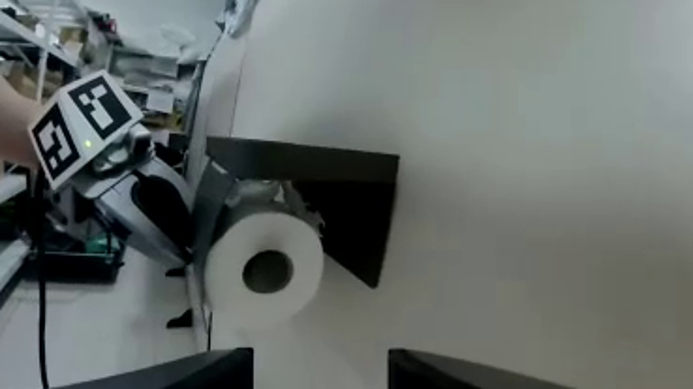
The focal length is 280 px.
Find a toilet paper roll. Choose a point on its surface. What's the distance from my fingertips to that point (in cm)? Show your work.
Where the fingertips would meet: pixel (297, 345), depth ≈ 10.7 cm
Toilet paper roll: pixel (263, 267), depth ≈ 20.4 cm
Forward = object depth − fingertip depth = 20.4 − 10.7 = 9.7 cm
Right of the fingertips ≈ -3.1 cm
Down from the fingertips ≈ -1.2 cm
Distance = √(forward² + right² + down²) = √(9.7² + (-3.1)² + (-1.2)²) = 10.3 cm
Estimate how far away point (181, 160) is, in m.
2.53
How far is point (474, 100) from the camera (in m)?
0.14
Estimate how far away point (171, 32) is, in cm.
275.1
